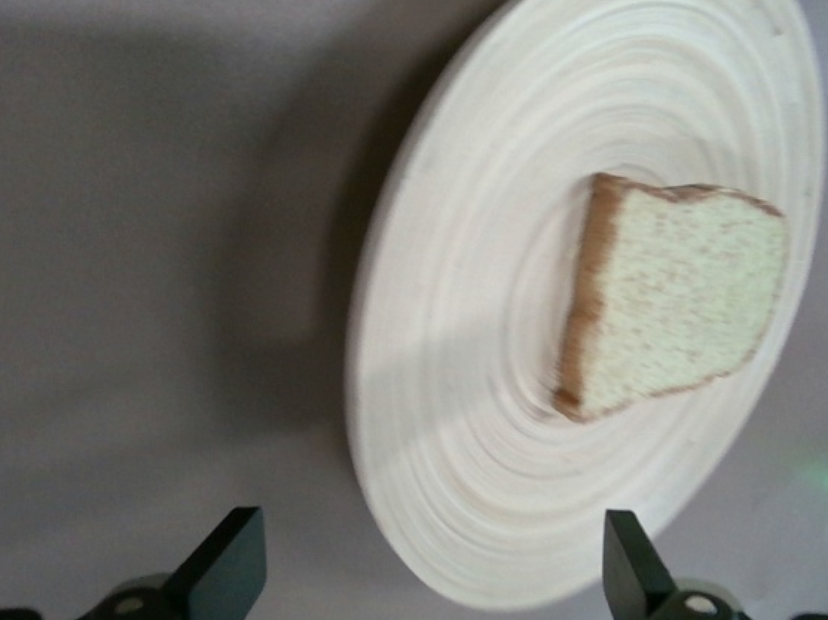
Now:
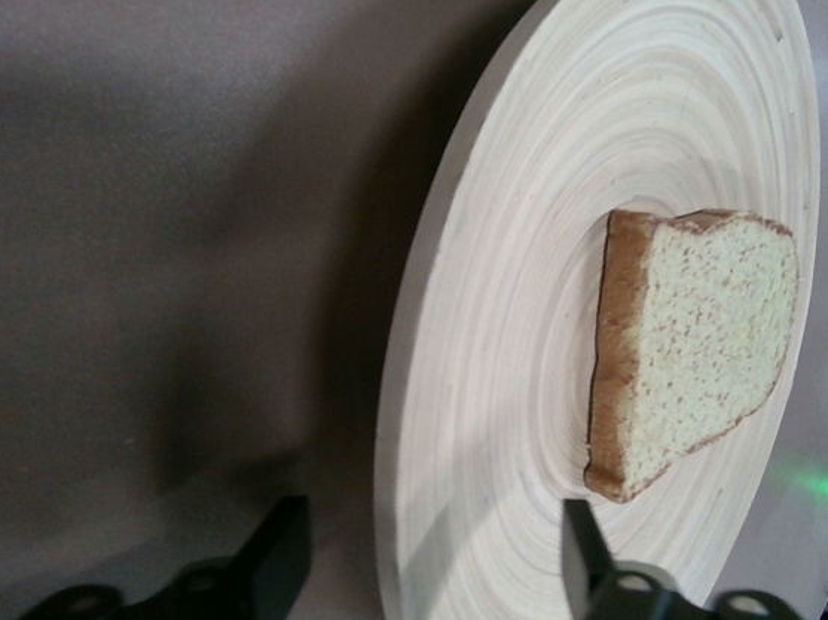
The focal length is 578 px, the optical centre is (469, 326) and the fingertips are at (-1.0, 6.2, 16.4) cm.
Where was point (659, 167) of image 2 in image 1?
[649, 140]
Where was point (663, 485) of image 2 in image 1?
[630, 424]
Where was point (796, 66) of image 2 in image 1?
[796, 60]
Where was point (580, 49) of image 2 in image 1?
[555, 35]
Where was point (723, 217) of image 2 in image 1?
[705, 191]
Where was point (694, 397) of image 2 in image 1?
[662, 348]
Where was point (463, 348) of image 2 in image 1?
[434, 260]
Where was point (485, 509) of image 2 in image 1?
[450, 398]
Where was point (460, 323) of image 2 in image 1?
[431, 239]
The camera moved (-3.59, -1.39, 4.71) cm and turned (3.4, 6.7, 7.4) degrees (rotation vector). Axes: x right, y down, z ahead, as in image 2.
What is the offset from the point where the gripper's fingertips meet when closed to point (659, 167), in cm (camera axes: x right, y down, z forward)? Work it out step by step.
Same point in image 1: (649, 140)
Lens distortion: small
With the camera's turn undone = (649, 140) rotated by (-3.4, -6.7, -7.4) degrees = (553, 165)
Disparity in x = 553 - 659 = -106 px
Pixels from centre = 553 - 469 = 84 px
Depth = (focal length × move right - pixels from centre × move ahead) / disparity = (578 × (-3.59) - 84 × 4.71) / (-106) = (-2075.02 - 395.64) / (-106) = -2470.66 / (-106) = 23.3 cm
Right of the camera = (x - centre x) × depth / focal length = (659 - 469) × 23.3 / 578 = 7.7 cm
Down from the camera = (y - centre y) × depth / focal length = (167 - 326) × 23.3 / 578 = -6.4 cm
From the fingertips = (right, down, depth) - fingertips = (7.7, -6.4, 23.3) - (-1.0, 6.2, 16.4) = (8.7, -12.6, 6.9) cm
Between the fingers? no
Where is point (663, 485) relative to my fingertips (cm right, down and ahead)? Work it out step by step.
Same point in image 1: (630, 424)
Lens distortion: small
With the camera's turn undone = (630, 424) rotated by (-3.4, -6.7, -7.4) degrees = (574, 440)
Disparity in x = 574 - 663 = -89 px
Pixels from centre = 574 - 469 = 105 px
Depth = (focal length × move right - pixels from centre × move ahead) / disparity = (578 × (-3.59) - 105 × 4.71) / (-89) = (-2075.02 - 494.55) / (-89) = -2569.57 / (-89) = 28.9 cm
Right of the camera = (x - centre x) × depth / focal length = (663 - 469) × 28.9 / 578 = 9.7 cm
Down from the camera = (y - centre y) × depth / focal length = (485 - 326) × 28.9 / 578 = 7.9 cm
From the fingertips = (right, down, depth) - fingertips = (9.7, 7.9, 28.9) - (-1.0, 6.2, 16.4) = (10.7, 1.7, 12.5) cm
Between the fingers? no
